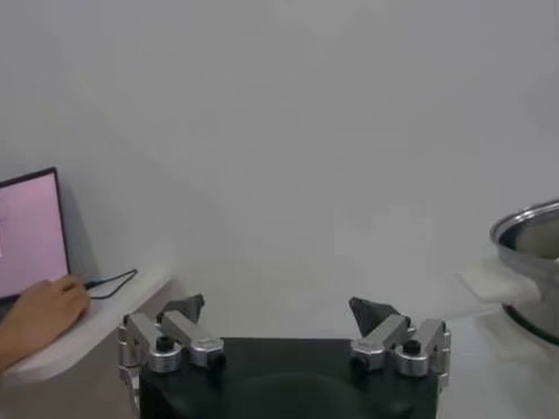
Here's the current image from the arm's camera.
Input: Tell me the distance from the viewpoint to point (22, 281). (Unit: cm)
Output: ~69.0 centimeters
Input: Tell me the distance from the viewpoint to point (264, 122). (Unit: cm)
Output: ~67.3 centimeters
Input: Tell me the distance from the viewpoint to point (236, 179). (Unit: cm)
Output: ~69.3 centimeters
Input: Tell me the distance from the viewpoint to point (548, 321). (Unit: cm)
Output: ~32.6 centimeters
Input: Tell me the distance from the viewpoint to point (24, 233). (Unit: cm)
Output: ~69.8 centimeters
